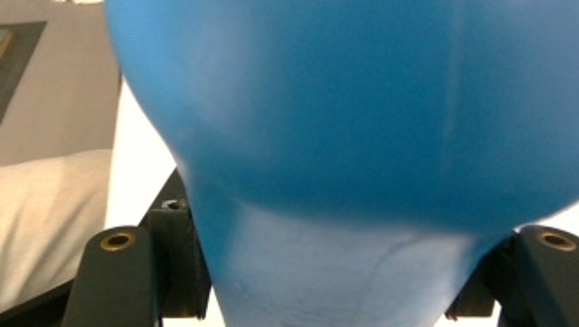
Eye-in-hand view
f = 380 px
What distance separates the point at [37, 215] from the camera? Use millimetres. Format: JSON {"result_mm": 398}
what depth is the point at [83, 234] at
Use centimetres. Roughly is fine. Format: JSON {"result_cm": 42}
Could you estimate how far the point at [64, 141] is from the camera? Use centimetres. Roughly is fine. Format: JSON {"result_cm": 115}
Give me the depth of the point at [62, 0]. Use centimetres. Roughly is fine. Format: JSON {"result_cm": 163}
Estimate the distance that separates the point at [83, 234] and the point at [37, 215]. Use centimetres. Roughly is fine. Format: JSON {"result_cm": 5}
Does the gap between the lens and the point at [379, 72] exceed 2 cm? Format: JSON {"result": true}
